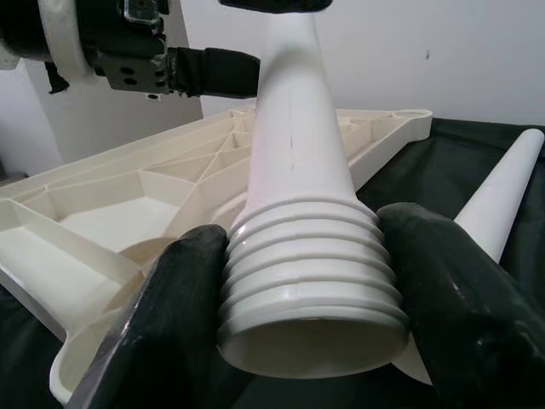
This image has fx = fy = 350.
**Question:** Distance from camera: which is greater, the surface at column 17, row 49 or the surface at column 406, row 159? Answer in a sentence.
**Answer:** Comparing how far the surface at column 17, row 49 and the surface at column 406, row 159 are from the camera, the farther is the surface at column 406, row 159.

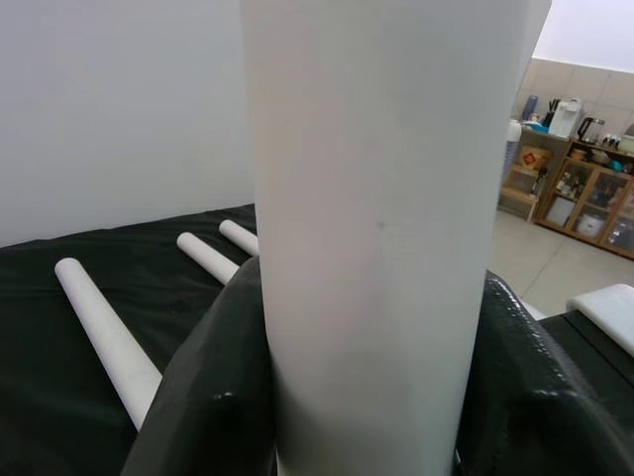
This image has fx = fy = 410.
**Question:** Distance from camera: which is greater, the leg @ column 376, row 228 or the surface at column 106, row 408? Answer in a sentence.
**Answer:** Comparing how far the leg @ column 376, row 228 and the surface at column 106, row 408 are from the camera, the farther is the surface at column 106, row 408.

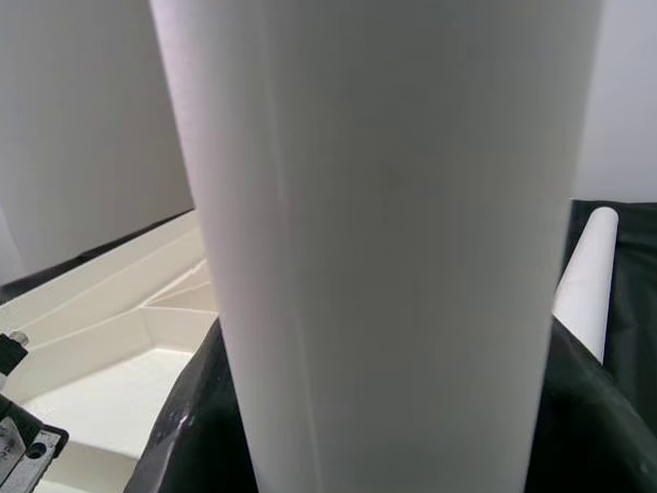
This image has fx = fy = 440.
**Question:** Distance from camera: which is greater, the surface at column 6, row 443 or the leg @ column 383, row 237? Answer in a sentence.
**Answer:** Comparing how far the surface at column 6, row 443 and the leg @ column 383, row 237 are from the camera, the farther is the surface at column 6, row 443.

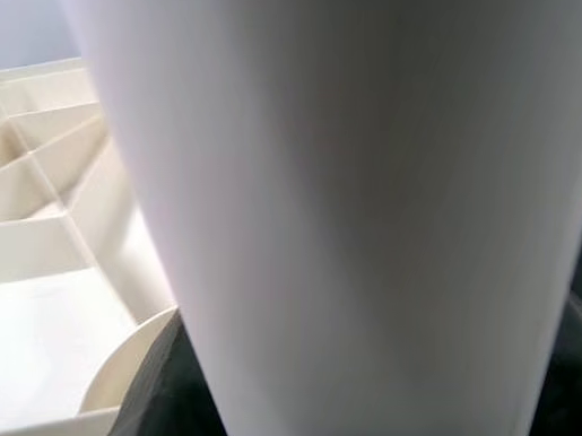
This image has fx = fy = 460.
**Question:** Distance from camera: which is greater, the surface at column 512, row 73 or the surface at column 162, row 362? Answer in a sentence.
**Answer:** Comparing how far the surface at column 512, row 73 and the surface at column 162, row 362 are from the camera, the farther is the surface at column 162, row 362.

